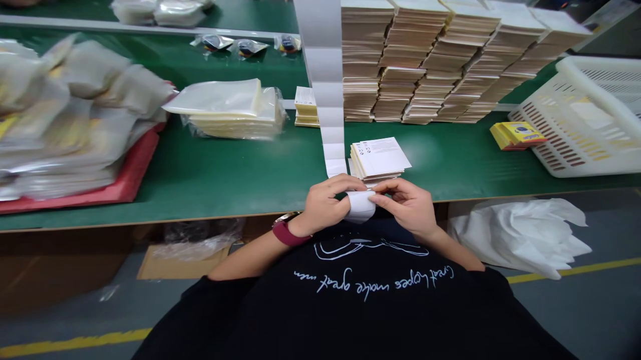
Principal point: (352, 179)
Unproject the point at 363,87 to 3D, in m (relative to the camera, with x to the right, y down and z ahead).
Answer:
(0.021, -0.237, 0.306)

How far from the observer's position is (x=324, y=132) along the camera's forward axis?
27.5cm

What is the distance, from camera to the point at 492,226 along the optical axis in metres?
0.471

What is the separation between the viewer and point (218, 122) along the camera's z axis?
282mm

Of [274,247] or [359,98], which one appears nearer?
[274,247]

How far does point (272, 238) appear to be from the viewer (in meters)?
0.253

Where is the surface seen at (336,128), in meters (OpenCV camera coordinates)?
(-0.027, -0.117, 0.270)

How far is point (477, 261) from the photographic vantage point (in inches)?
11.20

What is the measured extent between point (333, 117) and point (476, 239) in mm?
665

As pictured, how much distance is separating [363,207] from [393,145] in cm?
16.9

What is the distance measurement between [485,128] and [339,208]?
1.757 feet

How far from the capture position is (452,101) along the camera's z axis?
1.170 ft

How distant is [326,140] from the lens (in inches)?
11.39

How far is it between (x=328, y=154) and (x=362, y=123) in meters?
0.189

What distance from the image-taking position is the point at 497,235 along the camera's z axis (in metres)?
0.458

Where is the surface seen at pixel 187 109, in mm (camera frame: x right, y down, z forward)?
(-280, -158, 266)

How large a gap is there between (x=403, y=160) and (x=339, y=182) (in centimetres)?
14.4

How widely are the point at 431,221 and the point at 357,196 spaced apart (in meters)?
0.111

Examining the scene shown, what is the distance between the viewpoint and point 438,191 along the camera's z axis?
0.357 metres
